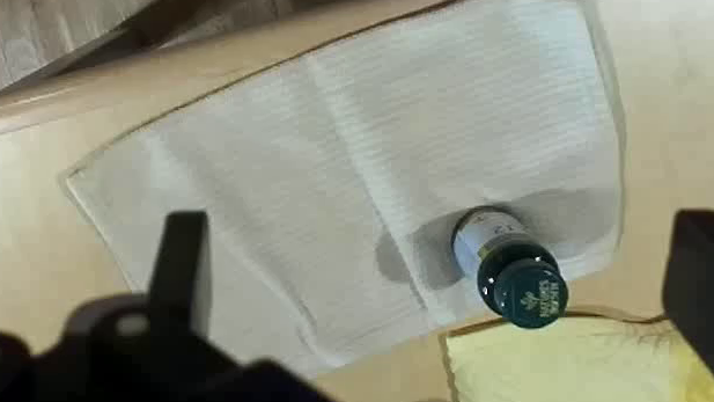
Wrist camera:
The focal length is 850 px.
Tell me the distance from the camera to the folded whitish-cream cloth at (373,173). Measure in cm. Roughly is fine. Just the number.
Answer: 58
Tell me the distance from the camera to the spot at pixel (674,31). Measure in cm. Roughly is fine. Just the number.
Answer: 58
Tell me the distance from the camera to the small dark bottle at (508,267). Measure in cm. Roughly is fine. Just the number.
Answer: 51
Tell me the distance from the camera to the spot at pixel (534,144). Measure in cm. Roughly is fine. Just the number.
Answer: 58
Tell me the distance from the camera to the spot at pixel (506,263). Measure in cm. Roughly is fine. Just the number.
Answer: 52
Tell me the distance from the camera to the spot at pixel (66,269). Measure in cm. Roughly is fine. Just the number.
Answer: 58
